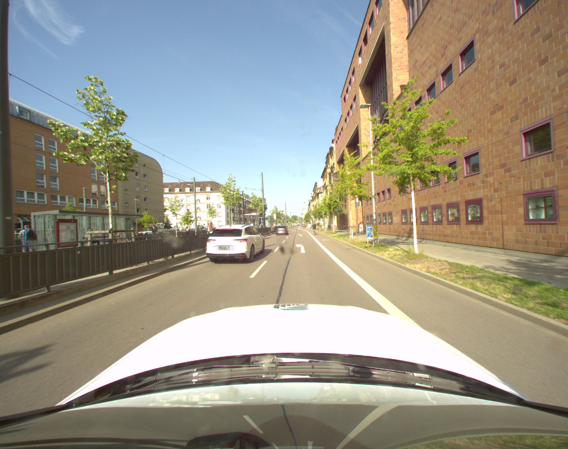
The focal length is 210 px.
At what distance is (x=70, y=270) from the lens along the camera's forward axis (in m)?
4.72

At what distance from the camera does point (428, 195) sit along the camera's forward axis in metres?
12.0

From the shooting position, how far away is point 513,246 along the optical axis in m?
7.21

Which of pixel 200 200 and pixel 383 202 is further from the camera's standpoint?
pixel 200 200

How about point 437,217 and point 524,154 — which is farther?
point 437,217

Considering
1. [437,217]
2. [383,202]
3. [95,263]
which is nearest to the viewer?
[95,263]

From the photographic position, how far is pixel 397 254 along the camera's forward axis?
9.21 metres

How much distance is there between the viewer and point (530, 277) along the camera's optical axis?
15.9 ft

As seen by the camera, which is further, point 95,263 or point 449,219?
point 449,219

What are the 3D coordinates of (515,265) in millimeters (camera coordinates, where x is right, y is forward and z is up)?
(6369, 5951, -1158)

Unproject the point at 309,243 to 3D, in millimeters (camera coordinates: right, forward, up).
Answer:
(1711, 17083, -1618)

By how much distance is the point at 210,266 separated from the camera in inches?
318

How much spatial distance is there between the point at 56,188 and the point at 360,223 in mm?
45433

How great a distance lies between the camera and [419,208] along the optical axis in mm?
12935

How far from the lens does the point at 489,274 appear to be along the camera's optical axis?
523cm

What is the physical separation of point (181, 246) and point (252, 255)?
3.14m

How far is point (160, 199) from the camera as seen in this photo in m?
55.4

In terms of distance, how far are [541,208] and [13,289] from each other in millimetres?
13299

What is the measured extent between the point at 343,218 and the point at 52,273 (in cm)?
3945

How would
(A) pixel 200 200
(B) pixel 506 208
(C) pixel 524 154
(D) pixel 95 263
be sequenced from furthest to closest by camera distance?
(A) pixel 200 200
(B) pixel 506 208
(C) pixel 524 154
(D) pixel 95 263

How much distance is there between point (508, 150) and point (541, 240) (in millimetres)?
3095

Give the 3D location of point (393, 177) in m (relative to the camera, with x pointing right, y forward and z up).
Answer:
(4.27, 8.63, 1.84)

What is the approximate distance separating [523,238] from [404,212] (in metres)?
8.36
